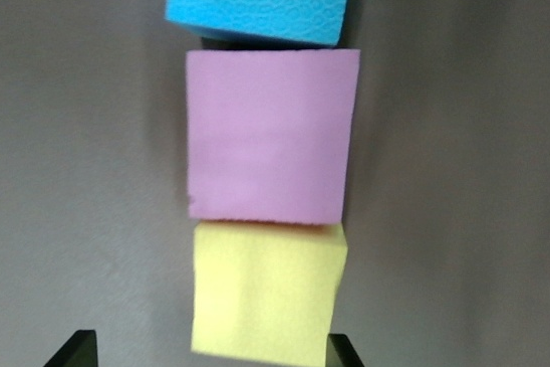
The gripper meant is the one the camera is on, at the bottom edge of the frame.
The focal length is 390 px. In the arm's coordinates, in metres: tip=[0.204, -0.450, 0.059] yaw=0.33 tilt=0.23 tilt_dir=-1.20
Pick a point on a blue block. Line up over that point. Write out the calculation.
Blue block: pixel (290, 1)
Where the gripper would land: (213, 342)
Gap right in the picture ≈ 0.031 m
Gap up in the picture ≈ 0.133 m
Picture right, in the arm's axes = (cos(yaw), sin(yaw)) = (cos(0.33), sin(0.33)) = (0.946, 0.324)
Picture up, in the arm's axes = (-sin(yaw), cos(yaw)) = (-0.324, 0.946)
Move = gap right · picture right + gap up · picture up = 0.031 · (0.946, 0.324) + 0.133 · (-0.324, 0.946) = (-0.014, 0.136) m
Target = tip + move = (0.204, -0.450) + (-0.014, 0.136) = (0.190, -0.314) m
Length of the move = √((-0.014)² + 0.136²) = 0.137 m
Lined up before moving (within 0.02 m)? 0.137 ≥ 0.02, so no
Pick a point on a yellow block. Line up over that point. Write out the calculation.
Yellow block: pixel (268, 278)
Where the gripper would land: (213, 342)
Gap right in the picture ≈ 0.025 m
Gap up in the picture ≈ 0.032 m
Picture right, in the arm's axes = (cos(yaw), sin(yaw)) = (cos(0.33), sin(0.33)) = (0.946, 0.324)
Picture up, in the arm's axes = (-sin(yaw), cos(yaw)) = (-0.324, 0.946)
Move = gap right · picture right + gap up · picture up = 0.025 · (0.946, 0.324) + 0.032 · (-0.324, 0.946) = (0.013, 0.038) m
Target = tip + move = (0.204, -0.450) + (0.013, 0.038) = (0.217, -0.412) m
Length of the move = √(0.013² + 0.038²) = 0.040 m
Lined up before moving (within 0.02 m)? 0.040 ≥ 0.02, so no
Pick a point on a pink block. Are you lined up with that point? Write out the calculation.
Pink block: pixel (270, 112)
Where the gripper would land: (213, 342)
Gap right in the picture ≈ 0.024 m
Gap up in the picture ≈ 0.098 m
Picture right, in the arm's axes = (cos(yaw), sin(yaw)) = (cos(0.33), sin(0.33)) = (0.946, 0.324)
Picture up, in the arm's axes = (-sin(yaw), cos(yaw)) = (-0.324, 0.946)
Move = gap right · picture right + gap up · picture up = 0.024 · (0.946, 0.324) + 0.098 · (-0.324, 0.946) = (-0.009, 0.100) m
Target = tip + move = (0.204, -0.450) + (-0.009, 0.100) = (0.195, -0.350) m
Length of the move = √((-0.009)² + 0.100²) = 0.100 m
Lined up (within 0.02 m)? 0.100 ≥ 0.02, so no
